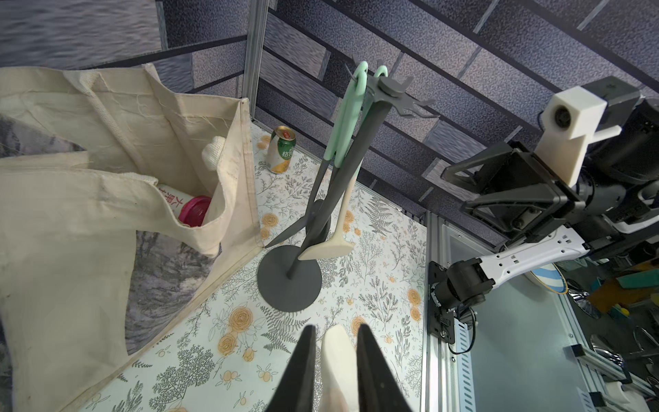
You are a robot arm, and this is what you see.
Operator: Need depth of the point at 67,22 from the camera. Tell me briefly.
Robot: It's 31.1 cm away.
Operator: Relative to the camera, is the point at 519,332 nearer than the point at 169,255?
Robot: no
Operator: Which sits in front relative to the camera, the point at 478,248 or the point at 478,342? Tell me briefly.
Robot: The point at 478,342 is closest.
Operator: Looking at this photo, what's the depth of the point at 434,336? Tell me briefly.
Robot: The depth is 54.2 cm.
